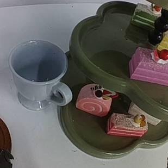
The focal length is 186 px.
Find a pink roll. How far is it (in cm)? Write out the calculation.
Pixel: (94, 100)
Opposite edges: (79, 93), (110, 105)
Size in pixels = √((110 − 79)² + (105 − 93)²) = 33 px
True size ≈ 5.7 cm
Distance = focal length × true size ÷ size in pixels = 186 × 5.7 ÷ 33 = 32.1 cm
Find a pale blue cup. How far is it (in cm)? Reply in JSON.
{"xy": [38, 72], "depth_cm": 31.3}
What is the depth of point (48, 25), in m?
0.471
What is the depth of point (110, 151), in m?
0.279
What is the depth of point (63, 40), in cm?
44.8
